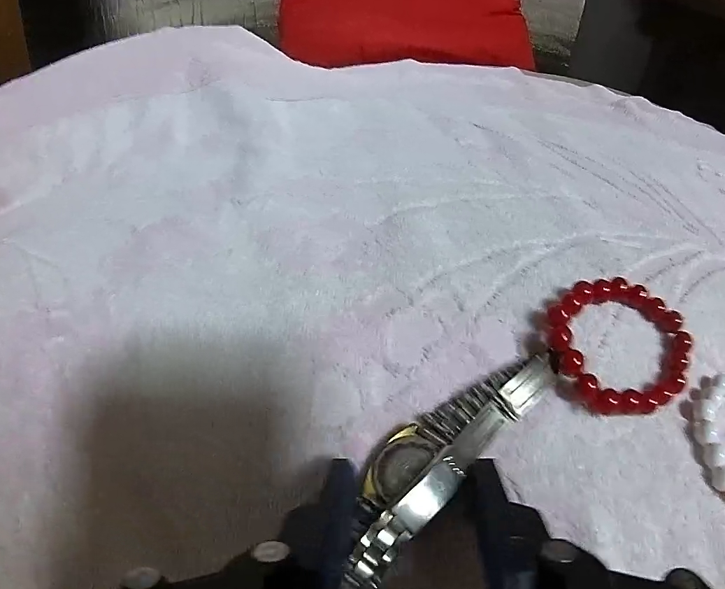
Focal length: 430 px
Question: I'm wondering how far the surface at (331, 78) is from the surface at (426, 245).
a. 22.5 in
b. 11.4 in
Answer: b.

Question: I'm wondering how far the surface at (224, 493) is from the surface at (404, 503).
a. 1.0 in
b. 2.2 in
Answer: b.

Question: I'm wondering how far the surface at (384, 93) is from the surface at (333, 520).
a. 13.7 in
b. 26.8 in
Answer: a.

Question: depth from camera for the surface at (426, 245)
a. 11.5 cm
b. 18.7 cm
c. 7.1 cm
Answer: b.

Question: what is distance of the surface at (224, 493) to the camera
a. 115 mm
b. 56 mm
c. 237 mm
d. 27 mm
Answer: a.

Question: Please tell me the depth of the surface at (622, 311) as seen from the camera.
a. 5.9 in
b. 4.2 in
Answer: a.

